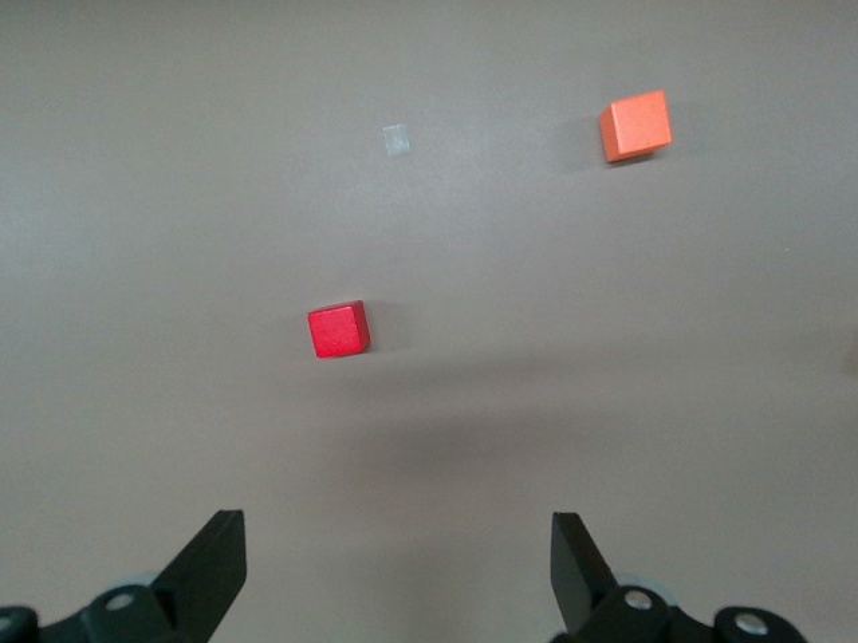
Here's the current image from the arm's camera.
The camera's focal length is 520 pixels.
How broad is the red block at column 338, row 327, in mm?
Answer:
58 mm
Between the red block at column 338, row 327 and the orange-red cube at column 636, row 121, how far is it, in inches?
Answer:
13.9 in
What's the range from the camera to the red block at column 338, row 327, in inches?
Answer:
21.0 in
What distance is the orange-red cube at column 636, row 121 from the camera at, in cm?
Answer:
49.4 cm
